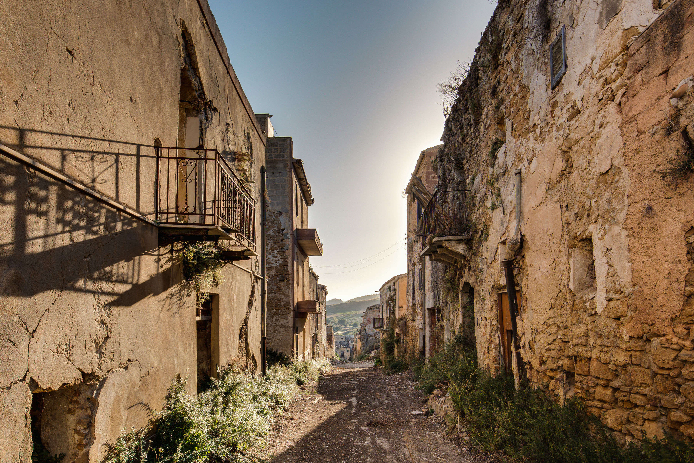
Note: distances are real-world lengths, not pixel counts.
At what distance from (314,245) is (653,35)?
14.1 meters

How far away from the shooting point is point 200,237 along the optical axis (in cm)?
534

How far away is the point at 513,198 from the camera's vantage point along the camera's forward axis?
23.7ft

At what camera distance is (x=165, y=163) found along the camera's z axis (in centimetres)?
548

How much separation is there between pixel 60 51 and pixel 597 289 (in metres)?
5.93

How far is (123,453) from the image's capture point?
12.5 ft

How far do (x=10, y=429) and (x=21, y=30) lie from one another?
2784 mm

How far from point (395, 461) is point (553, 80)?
19.5 ft

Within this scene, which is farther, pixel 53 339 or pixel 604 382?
pixel 604 382

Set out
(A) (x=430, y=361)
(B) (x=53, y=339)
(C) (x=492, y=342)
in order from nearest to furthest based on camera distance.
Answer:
(B) (x=53, y=339) → (C) (x=492, y=342) → (A) (x=430, y=361)

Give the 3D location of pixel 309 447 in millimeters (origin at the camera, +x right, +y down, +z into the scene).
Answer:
(-612, 3504, 6559)

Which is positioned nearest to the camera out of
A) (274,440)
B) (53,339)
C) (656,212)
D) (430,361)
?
(53,339)

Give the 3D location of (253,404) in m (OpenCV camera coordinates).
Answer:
(-1.77, 3.28, 7.66)

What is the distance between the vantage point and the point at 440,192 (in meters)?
11.6

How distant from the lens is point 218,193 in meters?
6.91

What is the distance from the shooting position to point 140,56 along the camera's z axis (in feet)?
15.5

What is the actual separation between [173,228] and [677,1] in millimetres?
5740

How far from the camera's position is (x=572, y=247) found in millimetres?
5293

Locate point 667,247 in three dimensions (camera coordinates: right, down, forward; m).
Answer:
(2.94, 0.15, 3.71)

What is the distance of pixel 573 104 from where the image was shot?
17.5ft

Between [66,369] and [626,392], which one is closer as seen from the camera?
[66,369]

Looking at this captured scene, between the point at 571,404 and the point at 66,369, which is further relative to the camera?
the point at 571,404

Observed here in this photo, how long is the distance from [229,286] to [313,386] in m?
6.45
